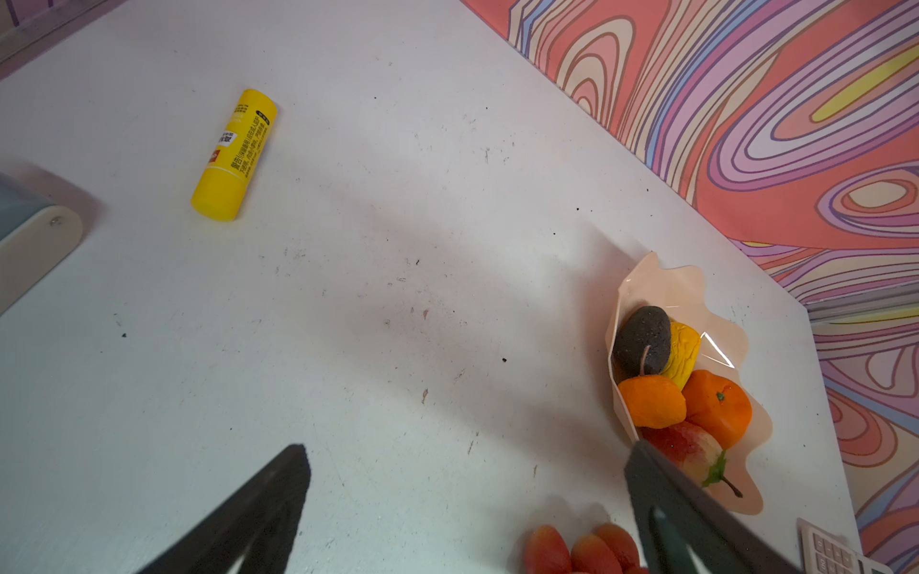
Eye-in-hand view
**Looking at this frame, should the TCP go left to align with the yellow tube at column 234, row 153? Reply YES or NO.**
YES.

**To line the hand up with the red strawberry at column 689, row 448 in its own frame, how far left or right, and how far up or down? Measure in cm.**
21.2 cm right / 17.3 cm down.

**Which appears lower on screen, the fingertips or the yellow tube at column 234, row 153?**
The fingertips.

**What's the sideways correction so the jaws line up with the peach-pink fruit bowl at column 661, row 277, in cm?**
24.9 cm right.

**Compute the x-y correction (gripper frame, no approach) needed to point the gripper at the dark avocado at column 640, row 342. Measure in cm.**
18.6 cm right / 11.1 cm down.

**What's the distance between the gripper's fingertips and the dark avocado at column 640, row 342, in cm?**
Around 29.8 cm.

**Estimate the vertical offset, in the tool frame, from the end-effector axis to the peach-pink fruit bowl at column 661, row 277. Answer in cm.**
8.4 cm down.

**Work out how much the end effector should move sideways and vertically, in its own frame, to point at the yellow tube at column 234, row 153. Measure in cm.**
15.6 cm left / 6.3 cm up.

